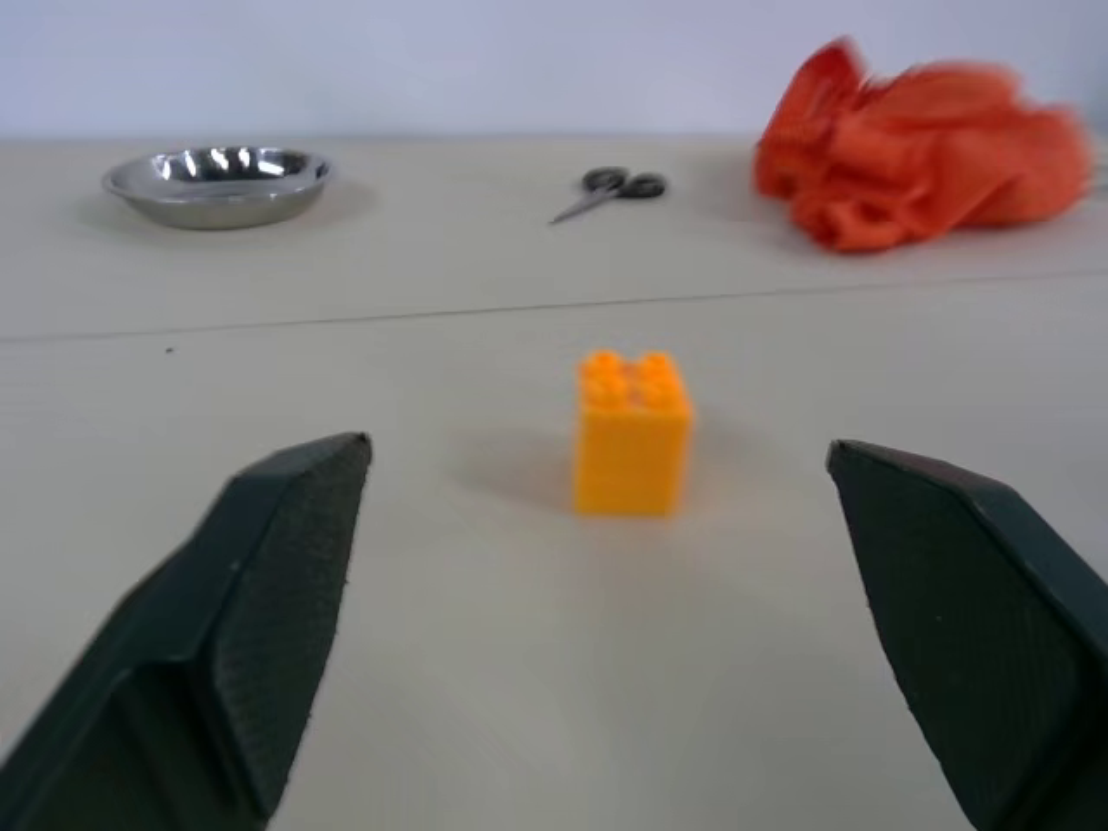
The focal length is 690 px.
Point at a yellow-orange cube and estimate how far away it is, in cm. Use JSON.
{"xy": [632, 435], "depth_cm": 20.7}
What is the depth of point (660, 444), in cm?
20.8
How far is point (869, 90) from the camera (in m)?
0.563
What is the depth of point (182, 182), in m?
0.507
